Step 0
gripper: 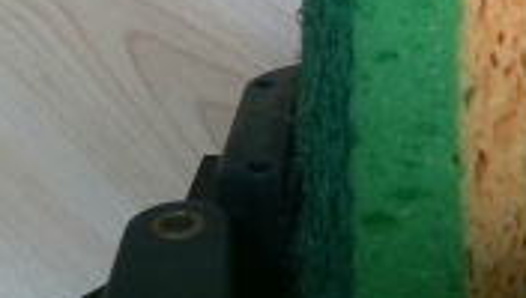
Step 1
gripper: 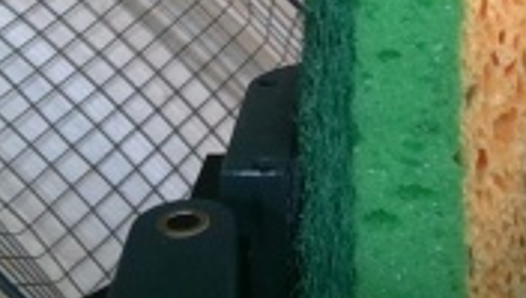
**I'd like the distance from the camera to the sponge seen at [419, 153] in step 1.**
7 cm.

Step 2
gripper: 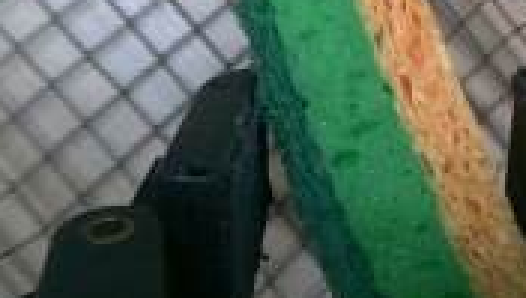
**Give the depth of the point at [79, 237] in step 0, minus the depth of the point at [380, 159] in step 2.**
12 cm.

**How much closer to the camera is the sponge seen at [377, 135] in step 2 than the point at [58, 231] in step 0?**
12 cm.

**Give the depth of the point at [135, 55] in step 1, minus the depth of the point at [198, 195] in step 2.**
25 cm.

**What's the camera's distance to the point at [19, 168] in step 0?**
19 cm.

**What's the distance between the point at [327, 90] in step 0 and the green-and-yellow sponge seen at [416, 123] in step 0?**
1 cm.

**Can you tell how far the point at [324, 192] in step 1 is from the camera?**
7 cm.

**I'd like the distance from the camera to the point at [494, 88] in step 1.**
7 cm.

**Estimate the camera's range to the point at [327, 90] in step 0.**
7 cm.

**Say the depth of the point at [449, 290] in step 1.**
7 cm.

